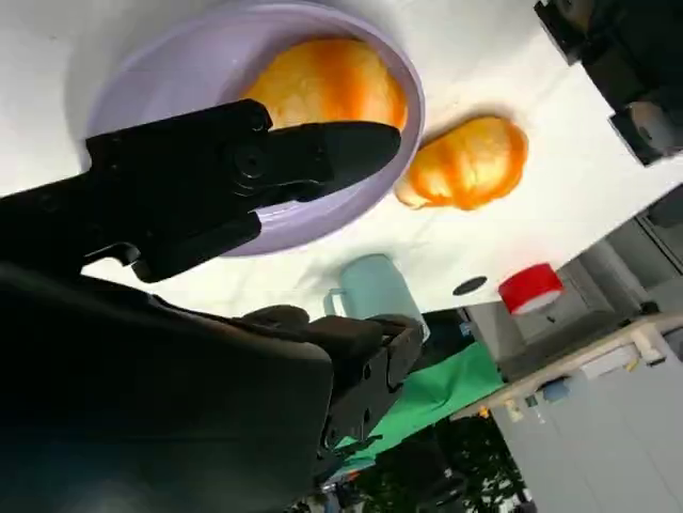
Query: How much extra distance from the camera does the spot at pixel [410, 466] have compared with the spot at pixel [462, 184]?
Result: It's 1.81 m farther away.
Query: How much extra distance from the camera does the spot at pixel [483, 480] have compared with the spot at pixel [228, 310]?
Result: It's 3.47 m farther away.
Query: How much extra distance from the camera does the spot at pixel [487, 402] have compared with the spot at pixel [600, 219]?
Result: It's 1.56 m farther away.
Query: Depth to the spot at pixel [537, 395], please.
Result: It's roughly 2.28 m from the lens.
